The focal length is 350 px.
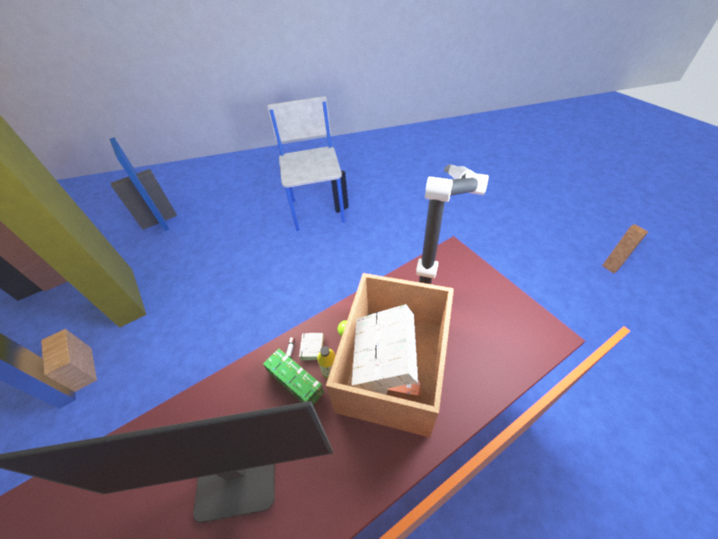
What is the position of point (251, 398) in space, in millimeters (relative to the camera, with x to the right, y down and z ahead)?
(-354, 425, 1159)

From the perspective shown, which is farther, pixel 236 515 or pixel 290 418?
pixel 236 515

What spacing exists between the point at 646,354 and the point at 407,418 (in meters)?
1.858

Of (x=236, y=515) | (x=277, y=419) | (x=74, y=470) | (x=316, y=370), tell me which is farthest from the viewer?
(x=316, y=370)

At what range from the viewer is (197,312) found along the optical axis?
2.400 meters

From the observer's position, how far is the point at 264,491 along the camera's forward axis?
38.45 inches

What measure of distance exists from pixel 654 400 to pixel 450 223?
1655 millimetres

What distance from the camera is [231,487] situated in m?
0.988

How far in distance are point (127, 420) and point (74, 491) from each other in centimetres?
106.8

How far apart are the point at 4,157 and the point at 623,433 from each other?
318.1cm

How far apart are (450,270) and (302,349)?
2.237ft

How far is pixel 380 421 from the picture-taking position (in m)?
1.061

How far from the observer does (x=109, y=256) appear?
227.6 cm

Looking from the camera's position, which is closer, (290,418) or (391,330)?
(290,418)

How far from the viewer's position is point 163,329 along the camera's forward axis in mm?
2326

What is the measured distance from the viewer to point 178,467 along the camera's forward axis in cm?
80.9

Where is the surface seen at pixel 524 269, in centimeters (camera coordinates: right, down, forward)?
(116.9, -0.3, 248.1)

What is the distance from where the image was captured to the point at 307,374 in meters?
1.130

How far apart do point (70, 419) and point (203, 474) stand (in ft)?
5.491

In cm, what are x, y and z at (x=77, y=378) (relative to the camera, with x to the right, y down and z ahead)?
(-162.2, 62.9, 202.6)

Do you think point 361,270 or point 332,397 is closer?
point 332,397

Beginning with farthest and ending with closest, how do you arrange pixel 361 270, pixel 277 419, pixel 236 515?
pixel 361 270 → pixel 236 515 → pixel 277 419

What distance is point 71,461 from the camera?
2.220ft
